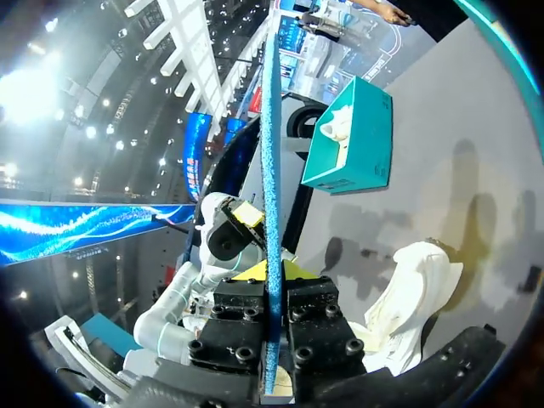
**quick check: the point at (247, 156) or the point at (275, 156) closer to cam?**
The point at (275, 156).

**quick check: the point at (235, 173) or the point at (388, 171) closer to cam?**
The point at (388, 171).

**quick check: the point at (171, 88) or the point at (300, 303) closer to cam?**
The point at (300, 303).

